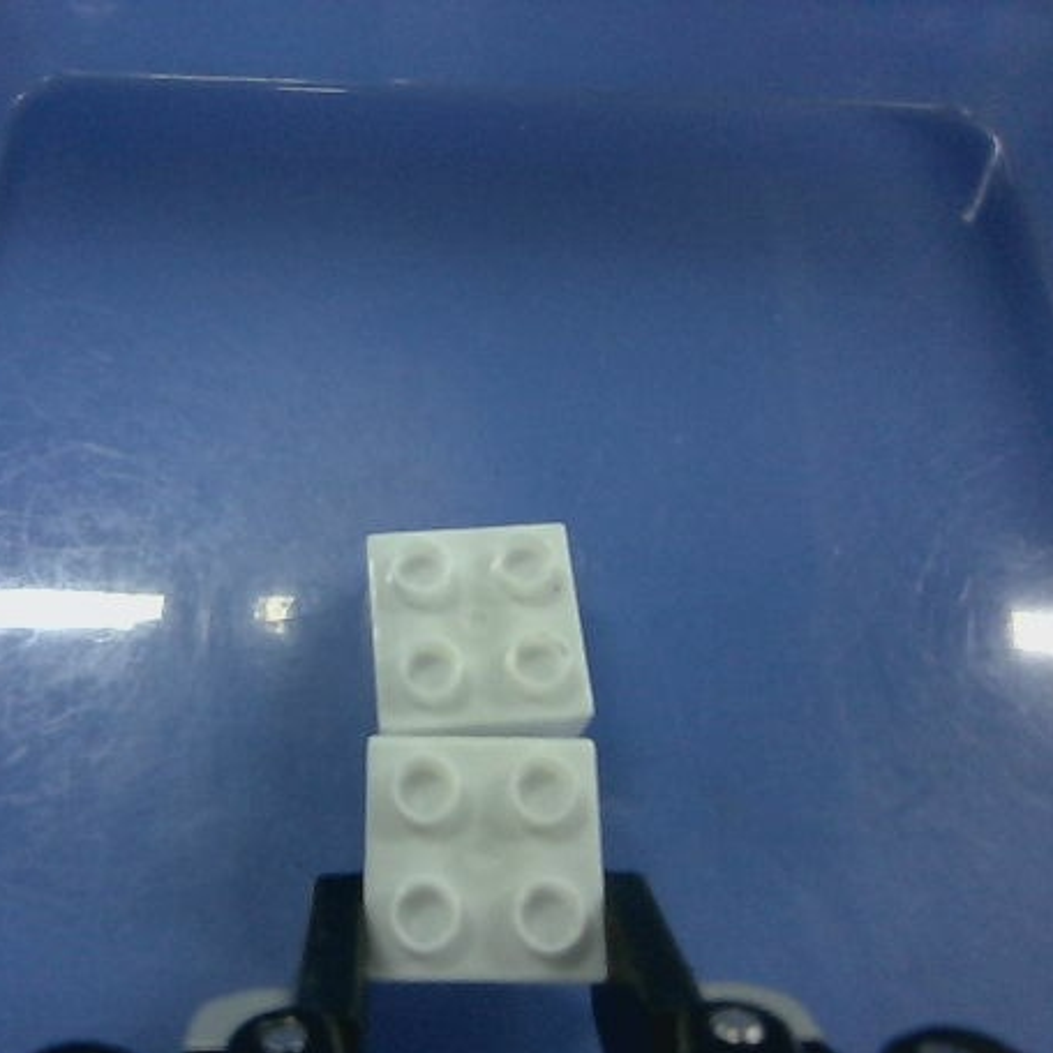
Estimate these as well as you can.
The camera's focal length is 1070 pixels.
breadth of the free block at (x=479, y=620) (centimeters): 3.2
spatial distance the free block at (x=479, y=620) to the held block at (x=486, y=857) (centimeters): 3.7
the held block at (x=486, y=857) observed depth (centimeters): 14.4
